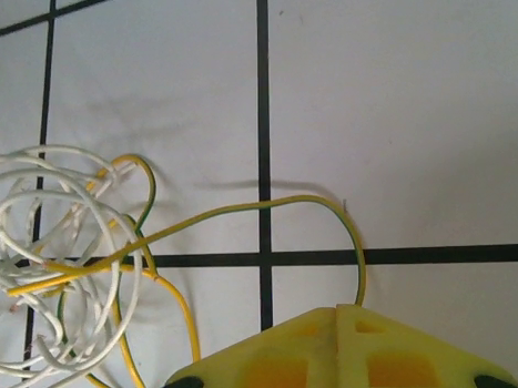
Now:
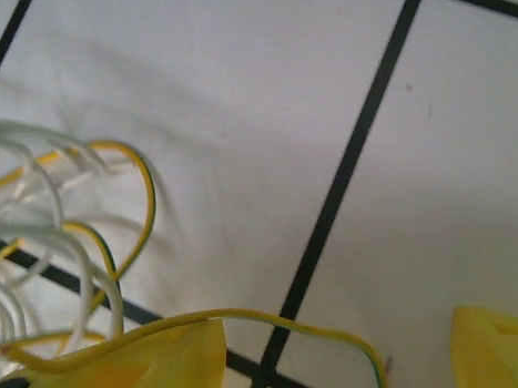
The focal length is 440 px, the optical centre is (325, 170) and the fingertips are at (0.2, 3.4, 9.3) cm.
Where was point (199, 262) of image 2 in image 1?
[196, 204]
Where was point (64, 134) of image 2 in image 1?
[96, 154]
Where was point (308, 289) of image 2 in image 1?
[271, 181]
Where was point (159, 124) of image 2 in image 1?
[142, 130]
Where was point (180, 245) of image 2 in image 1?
[180, 200]
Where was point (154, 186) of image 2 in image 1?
[152, 171]
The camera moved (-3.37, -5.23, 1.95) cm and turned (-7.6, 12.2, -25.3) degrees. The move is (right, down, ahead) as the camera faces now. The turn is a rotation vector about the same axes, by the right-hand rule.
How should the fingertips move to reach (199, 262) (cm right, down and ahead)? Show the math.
In image 1: (196, 204)
Lens distortion: small
Without the rotation = (196, 204) rotated by (7.6, -12.2, 25.3) degrees = (98, 62)
Parallax in y = 62 − 262 = -200 px
Pixels from centre = 62 − 170 = -108 px
Depth = (focal length × move down − pixels from centre × move ahead) ÷ parallax = (440 × (-5.23) − (-108) × 1.95) ÷ (-200) = (-2301.2 − (-210.6)) ÷ (-200) = -2090.6 ÷ (-200) = 10.5 cm
Right of the camera = (x − centre x) × depth ÷ focal length = (199 − 325) × 10.5 ÷ 440 = -3.0 cm
Down from the camera = (y − centre y) × depth ÷ focal length = (262 − 170) × 10.5 ÷ 440 = 2.2 cm
From the fingertips = (right, down, depth) − fingertips = (-3.0, 2.2, 10.5) − (0.2, 3.4, 9.3) = (-3.2, -1.2, 1.2) cm
Would the fingertips close on that exact spot? no
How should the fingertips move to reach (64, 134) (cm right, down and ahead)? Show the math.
In image 1: (96, 154)
Lens distortion: small
Without the rotation = (96, 154) rotated by (7.6, -12.2, 25.3) degrees = (3, -48)
Parallax in y = -48 − 134 = -182 px
Pixels from centre = -48 − 170 = -218 px
Depth = (focal length × move down − pixels from centre × move ahead) ÷ parallax = (440 × (-5.23) − (-218) × 1.95) ÷ (-182) = (-2301.2 − (-425.1)) ÷ (-182) = -1876.1 ÷ (-182) = 10.3 cm
Right of the camera = (x − centre x) × depth ÷ focal length = (64 − 325) × 10.3 ÷ 440 = -6.1 cm
Down from the camera = (y − centre y) × depth ÷ focal length = (134 − 170) × 10.3 ÷ 440 = -0.8 cm
From the fingertips = (right, down, depth) − fingertips = (-6.1, -0.8, 10.3) − (0.2, 3.4, 9.3) = (-6.3, -4.2, 1.0) cm
Would the fingertips close on that exact spot? no
